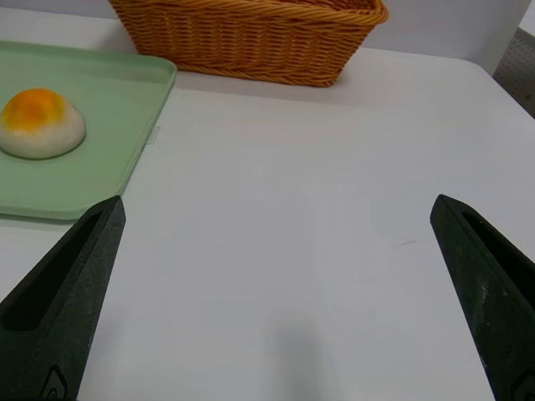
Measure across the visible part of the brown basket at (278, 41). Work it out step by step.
Physical span ~ 23.6 cm
Edge pixels: (134, 43), (361, 43)
Apparent span = 361 - 134 = 227 px
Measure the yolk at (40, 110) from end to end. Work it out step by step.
Physical span ~ 4.2 cm
Edge pixels: (3, 110), (64, 110)
Apparent span = 64 - 3 = 61 px
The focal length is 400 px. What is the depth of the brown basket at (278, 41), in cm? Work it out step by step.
Distance from the camera = focal length * physical span / apparent span = 400 * 23.6 / 227 = 41.6 cm
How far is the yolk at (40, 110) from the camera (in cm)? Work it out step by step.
Distance from the camera = focal length * physical span / apparent span = 400 * 4.2 / 61 = 27.5 cm
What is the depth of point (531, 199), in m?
0.320
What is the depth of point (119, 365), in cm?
18.7
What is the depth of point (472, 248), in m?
0.095
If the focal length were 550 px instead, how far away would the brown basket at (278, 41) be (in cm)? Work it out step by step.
Distance from the camera = focal length * physical span / apparent span = 550 * 23.6 / 227 = 57.2 cm
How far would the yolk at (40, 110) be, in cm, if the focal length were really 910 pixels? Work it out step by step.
Distance from the camera = focal length * physical span / apparent span = 910 * 4.2 / 61 = 62.7 cm
